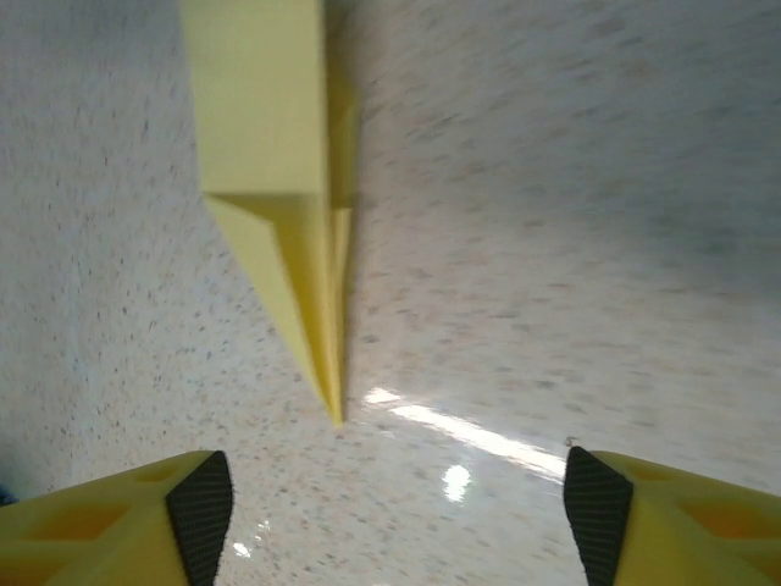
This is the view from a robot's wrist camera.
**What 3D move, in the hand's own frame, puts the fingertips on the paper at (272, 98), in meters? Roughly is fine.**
0.05 m to the left, 0.06 m up, 0.15 m forward

